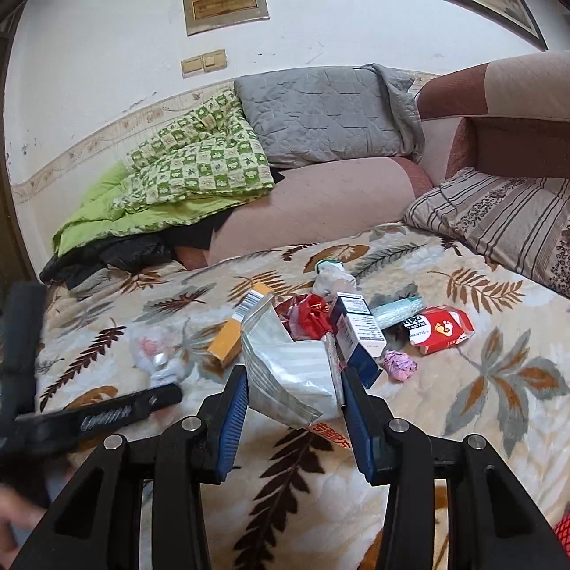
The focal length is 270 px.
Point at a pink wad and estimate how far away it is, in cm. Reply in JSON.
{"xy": [400, 366], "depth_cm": 23.4}
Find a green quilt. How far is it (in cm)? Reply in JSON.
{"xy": [183, 171], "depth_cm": 61.4}
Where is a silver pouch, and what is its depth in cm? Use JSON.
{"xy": [288, 364], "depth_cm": 10.8}
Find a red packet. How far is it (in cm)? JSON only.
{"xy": [439, 329], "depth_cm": 26.9}
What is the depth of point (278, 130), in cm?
66.8
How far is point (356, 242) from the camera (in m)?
0.62
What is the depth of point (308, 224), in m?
0.69
